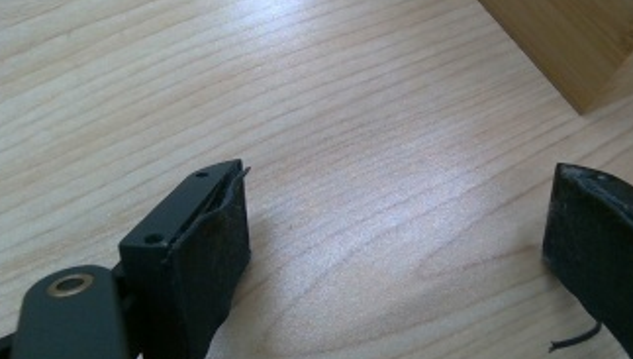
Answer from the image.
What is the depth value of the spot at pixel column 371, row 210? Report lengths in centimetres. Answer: 10.9
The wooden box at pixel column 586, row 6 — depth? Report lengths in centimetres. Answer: 10.3
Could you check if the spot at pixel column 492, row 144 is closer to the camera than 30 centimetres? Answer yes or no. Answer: yes
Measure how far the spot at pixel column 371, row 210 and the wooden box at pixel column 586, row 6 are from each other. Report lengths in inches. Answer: 3.0
